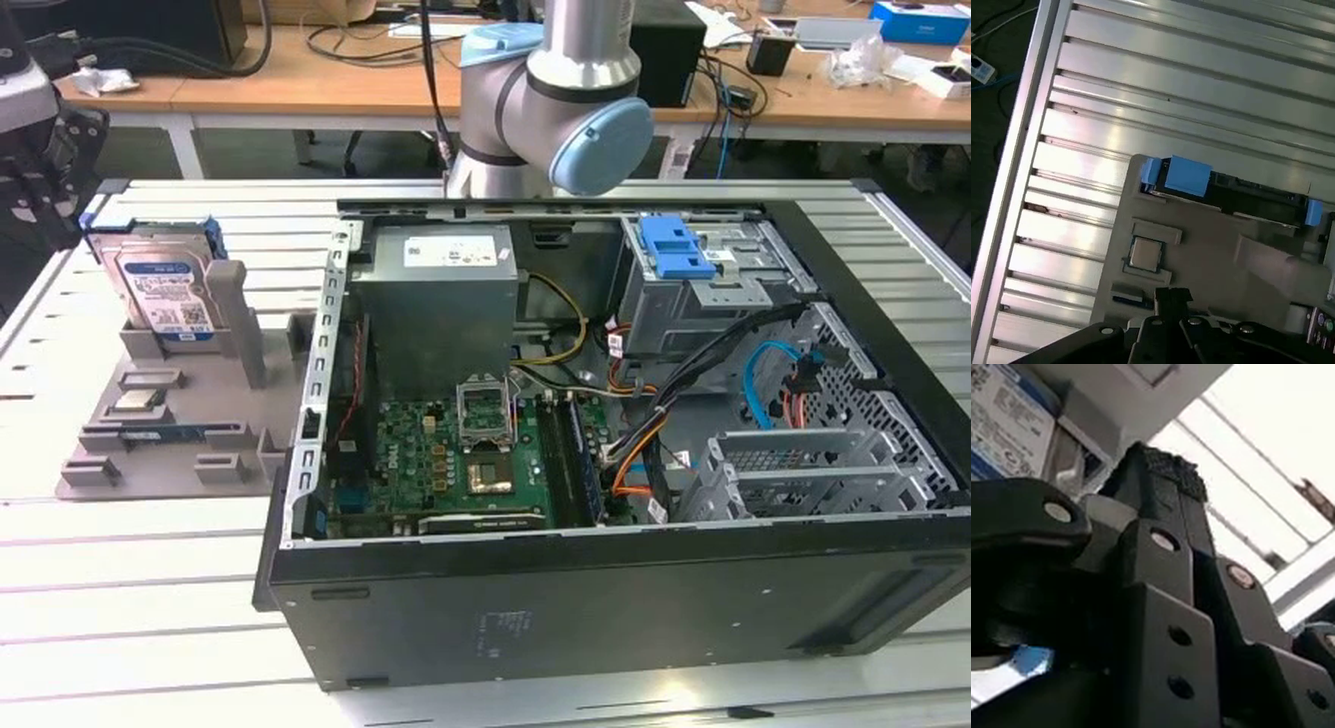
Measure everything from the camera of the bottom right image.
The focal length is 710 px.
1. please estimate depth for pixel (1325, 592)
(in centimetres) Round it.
40
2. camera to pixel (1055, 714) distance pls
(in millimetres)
82
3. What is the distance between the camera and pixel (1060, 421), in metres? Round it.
0.30
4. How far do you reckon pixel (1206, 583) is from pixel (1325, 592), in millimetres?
292
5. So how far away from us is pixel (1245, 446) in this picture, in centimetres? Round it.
36
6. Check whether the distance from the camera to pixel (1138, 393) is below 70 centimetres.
Yes.
